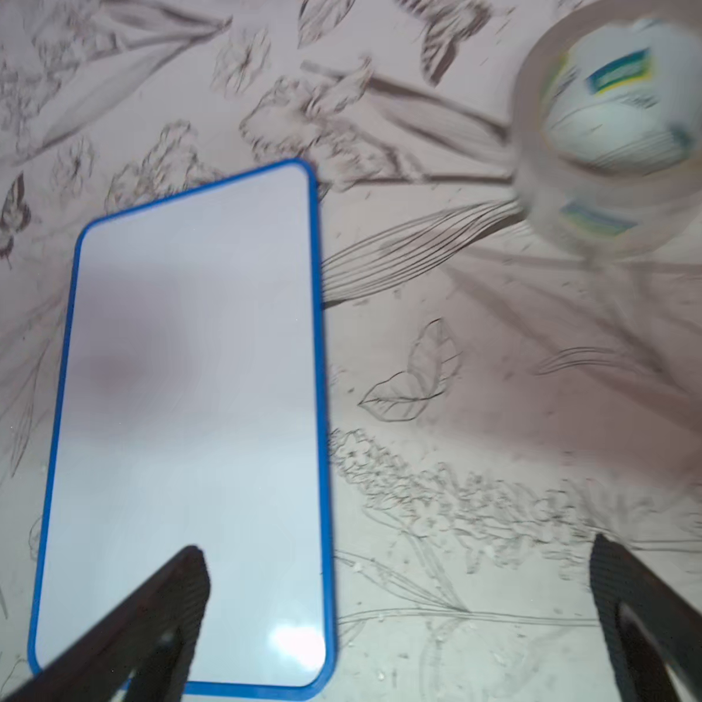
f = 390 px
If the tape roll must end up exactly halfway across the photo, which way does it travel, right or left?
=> left
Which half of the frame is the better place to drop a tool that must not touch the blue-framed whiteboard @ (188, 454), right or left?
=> right
